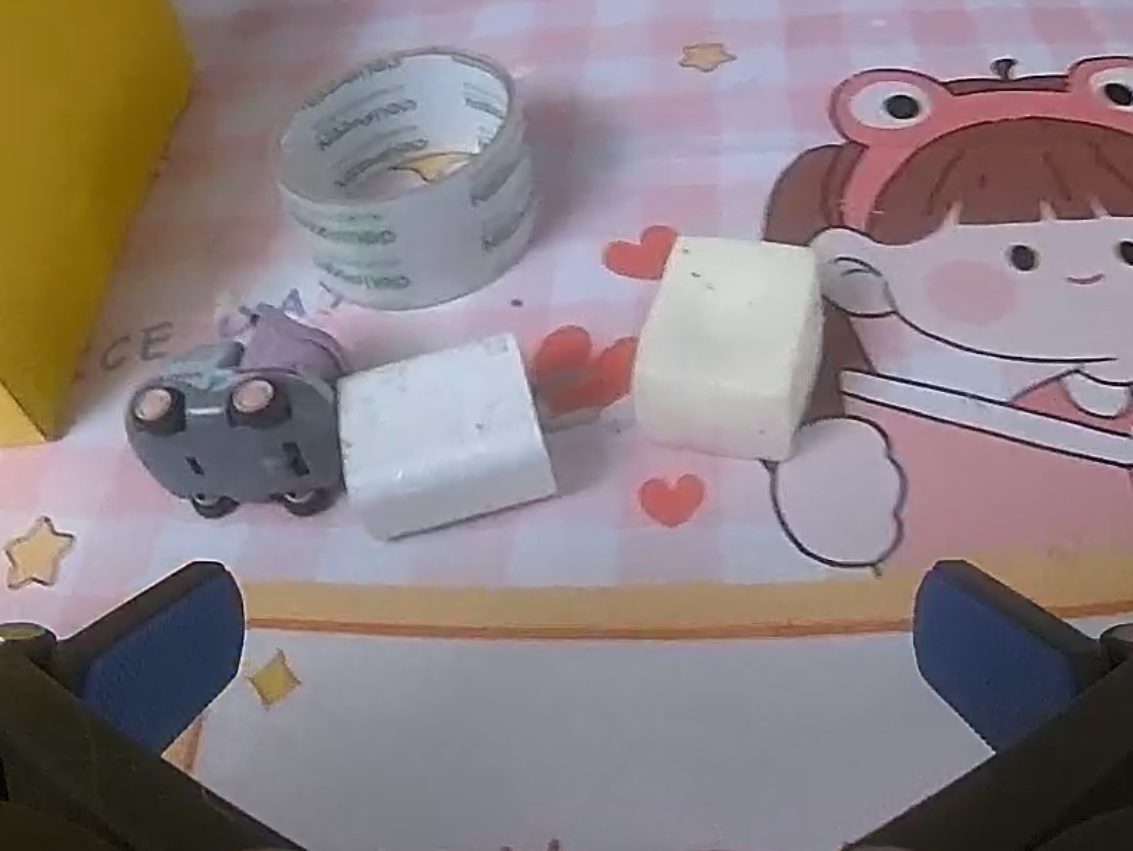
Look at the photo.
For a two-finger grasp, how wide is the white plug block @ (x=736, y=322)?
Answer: 46 mm
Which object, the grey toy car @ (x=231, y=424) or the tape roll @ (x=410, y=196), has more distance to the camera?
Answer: The tape roll
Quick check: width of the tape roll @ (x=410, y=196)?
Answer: 77 mm
